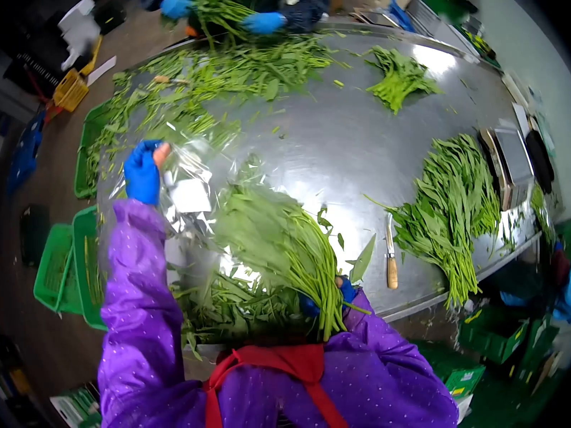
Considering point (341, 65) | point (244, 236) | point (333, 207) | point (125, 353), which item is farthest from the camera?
point (341, 65)

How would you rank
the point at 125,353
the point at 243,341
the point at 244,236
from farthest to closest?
the point at 243,341 > the point at 244,236 > the point at 125,353

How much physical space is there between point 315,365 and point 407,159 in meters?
0.598

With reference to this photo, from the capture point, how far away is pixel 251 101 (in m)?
0.603

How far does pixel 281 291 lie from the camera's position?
1.672 feet

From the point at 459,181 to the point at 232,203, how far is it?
0.651 meters

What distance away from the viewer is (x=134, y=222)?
10.49 inches

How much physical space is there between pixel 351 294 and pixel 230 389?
0.283 m

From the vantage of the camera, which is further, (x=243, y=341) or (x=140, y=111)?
(x=140, y=111)

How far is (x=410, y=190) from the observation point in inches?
22.47

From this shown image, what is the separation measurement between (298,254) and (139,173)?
0.951 ft

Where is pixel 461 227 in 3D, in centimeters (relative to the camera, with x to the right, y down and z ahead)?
(50.8, 3.7, 48.1)

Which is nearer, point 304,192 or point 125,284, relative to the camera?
point 125,284

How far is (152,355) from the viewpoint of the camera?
213 mm

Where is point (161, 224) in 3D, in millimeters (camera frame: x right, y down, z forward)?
(-193, 16, 306)

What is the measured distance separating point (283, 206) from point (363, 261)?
31.3 centimetres

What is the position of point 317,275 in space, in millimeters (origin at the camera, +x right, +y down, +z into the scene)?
(56, 106, 367)

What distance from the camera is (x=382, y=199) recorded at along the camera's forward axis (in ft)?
1.862

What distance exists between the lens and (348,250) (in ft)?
1.799

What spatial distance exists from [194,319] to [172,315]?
20.8cm

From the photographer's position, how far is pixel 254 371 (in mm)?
241

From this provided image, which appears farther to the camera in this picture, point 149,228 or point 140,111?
point 140,111

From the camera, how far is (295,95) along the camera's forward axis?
0.605m
